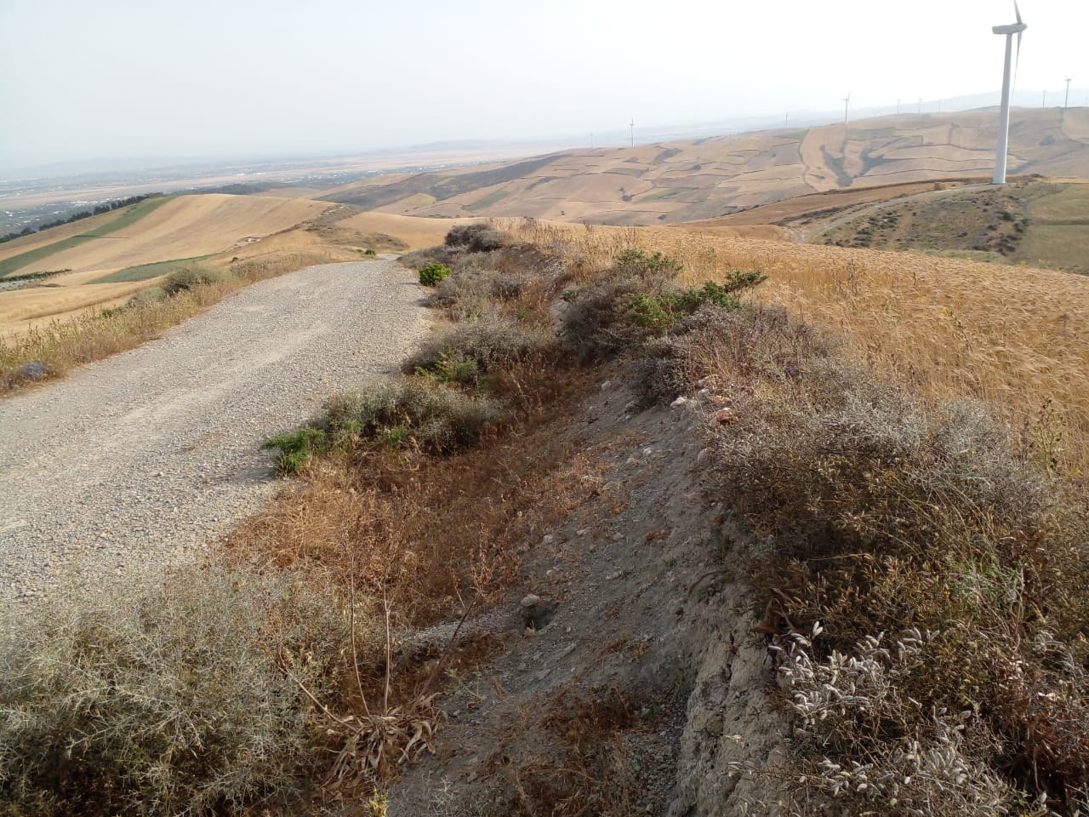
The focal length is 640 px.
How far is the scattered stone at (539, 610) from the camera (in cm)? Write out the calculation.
Endpoints: (519, 604), (559, 604)
Actual size ≈ 26.3 cm
Apparent size = 559 - 519 = 40 px
Depth = focal length · actual size / apparent size = 640 · 26.3 / 40 = 420.8 cm
